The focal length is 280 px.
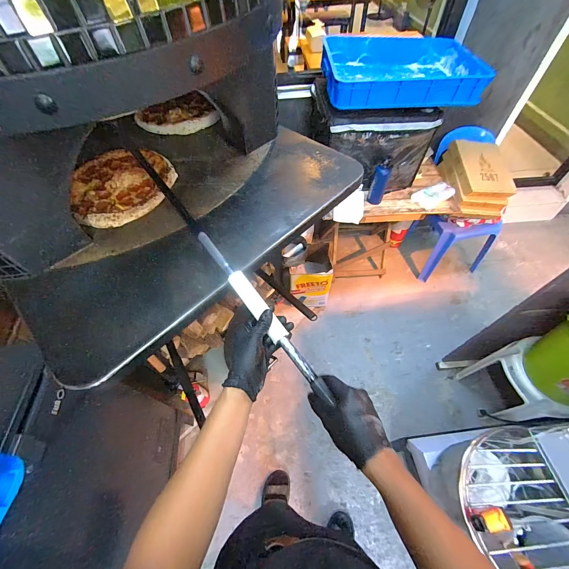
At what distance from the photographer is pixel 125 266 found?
0.580m

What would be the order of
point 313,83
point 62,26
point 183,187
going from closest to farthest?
point 62,26, point 183,187, point 313,83

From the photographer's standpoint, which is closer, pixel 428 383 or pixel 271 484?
pixel 271 484

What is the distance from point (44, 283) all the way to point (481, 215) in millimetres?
1853

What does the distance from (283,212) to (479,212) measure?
1381mm

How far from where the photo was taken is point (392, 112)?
3.655ft

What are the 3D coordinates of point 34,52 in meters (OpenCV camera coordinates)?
(-0.247, -0.229, 0.274)

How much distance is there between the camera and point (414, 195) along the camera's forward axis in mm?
1339

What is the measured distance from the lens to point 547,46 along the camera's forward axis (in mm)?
1275

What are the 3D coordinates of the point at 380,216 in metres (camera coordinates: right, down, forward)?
(0.455, -0.323, 1.316)

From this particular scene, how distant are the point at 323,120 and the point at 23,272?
112.7 cm

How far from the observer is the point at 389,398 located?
4.668 feet

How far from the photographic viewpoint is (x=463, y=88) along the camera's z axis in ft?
3.425

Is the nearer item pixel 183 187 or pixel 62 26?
pixel 62 26

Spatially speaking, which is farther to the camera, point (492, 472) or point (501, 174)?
point (501, 174)

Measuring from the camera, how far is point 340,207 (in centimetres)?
135.3

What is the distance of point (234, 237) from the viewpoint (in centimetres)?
61.2

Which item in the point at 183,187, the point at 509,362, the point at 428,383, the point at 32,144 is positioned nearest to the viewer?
the point at 32,144

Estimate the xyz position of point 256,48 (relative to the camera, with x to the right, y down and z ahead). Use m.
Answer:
(-0.061, -0.525, 0.616)

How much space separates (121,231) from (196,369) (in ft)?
3.225

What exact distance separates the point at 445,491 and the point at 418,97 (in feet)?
4.527

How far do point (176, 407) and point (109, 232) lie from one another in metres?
0.890

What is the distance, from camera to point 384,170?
1214 millimetres
